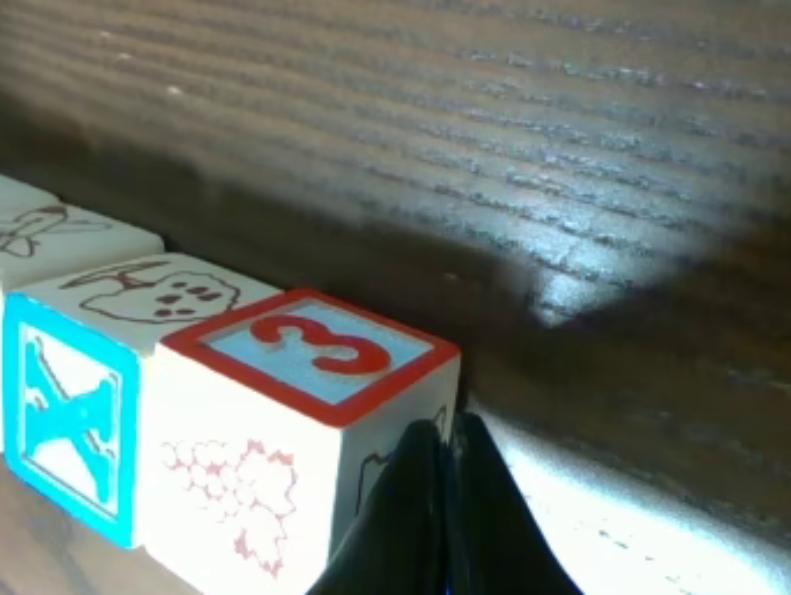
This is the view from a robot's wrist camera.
Prompt: How far do I need to slide sideways to line up with the whitish block seen at column 91, row 320?
[A] 4.5cm to the left
[B] 4.5cm to the right
Response: [A]

Prompt: what correction lines the end effector up with the pale wooden cube seen at column 290, row 385? horizontal and vertical
Report lengths in centimeters.
Response: 1.6cm to the left / 1.5cm up.

Prompt: Please tell me the depth of the whitish block seen at column 91, row 320 as seen from the camera.
[A] 10.0cm
[B] 20.9cm
Response: [A]

